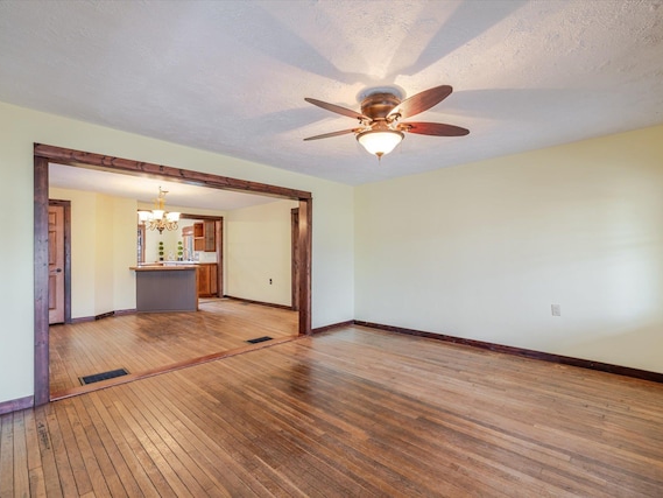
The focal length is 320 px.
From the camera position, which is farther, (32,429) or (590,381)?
(590,381)

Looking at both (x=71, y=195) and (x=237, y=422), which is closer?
(x=237, y=422)

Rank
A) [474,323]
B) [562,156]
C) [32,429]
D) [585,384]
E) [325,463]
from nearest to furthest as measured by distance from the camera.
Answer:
[325,463], [32,429], [585,384], [562,156], [474,323]

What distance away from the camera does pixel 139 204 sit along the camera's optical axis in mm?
7000

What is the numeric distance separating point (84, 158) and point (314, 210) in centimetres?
290

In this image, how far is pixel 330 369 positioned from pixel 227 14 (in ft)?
10.2

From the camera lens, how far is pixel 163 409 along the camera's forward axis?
2.53 meters

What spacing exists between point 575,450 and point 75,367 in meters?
4.52

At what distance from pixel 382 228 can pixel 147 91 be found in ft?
12.2

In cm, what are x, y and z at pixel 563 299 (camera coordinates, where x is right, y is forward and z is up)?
(258, 361, -56)

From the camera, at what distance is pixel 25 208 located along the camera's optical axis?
8.42 ft

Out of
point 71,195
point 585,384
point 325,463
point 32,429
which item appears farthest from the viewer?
point 71,195

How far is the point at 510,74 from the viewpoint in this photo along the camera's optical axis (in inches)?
83.8

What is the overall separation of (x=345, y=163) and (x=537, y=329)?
10.0 ft

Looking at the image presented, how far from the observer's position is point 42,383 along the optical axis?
2.61 meters

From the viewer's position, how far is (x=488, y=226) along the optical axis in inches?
164

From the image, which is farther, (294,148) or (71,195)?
(71,195)

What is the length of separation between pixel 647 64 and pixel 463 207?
241 centimetres

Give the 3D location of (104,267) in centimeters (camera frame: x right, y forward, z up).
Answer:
(-429, 598, -35)

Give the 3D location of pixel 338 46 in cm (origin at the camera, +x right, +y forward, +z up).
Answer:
(4, 181, 115)

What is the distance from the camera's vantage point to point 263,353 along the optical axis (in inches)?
155

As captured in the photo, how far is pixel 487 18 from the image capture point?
5.33 feet

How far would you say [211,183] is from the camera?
3732 millimetres
